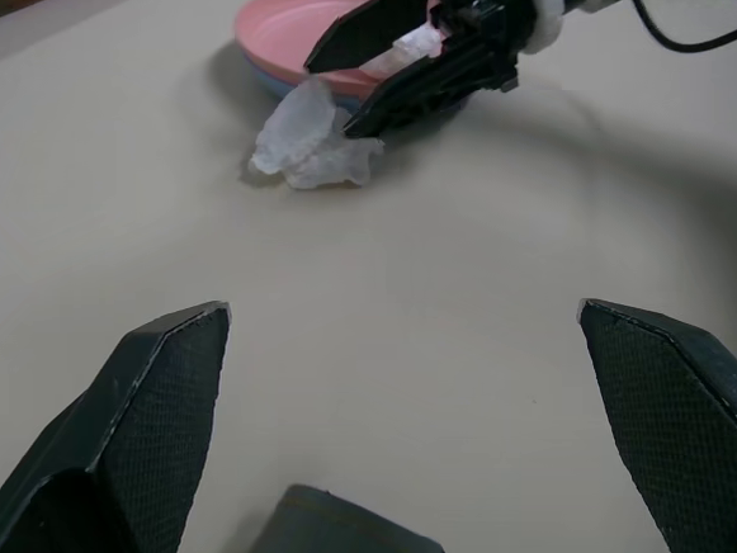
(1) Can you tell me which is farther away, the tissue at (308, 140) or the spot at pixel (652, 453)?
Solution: That would be the tissue at (308, 140).
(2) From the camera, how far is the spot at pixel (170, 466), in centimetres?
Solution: It's roughly 7.1 cm from the lens.
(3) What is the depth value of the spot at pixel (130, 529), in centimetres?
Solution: The camera is 6.0 cm from the spot at pixel (130, 529).
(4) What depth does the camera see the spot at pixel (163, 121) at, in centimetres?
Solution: The spot at pixel (163, 121) sits about 33.0 cm away.
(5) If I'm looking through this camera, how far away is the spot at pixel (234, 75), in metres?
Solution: It's about 0.373 m away.
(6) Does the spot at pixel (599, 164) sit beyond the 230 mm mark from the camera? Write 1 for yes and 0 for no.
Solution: 1
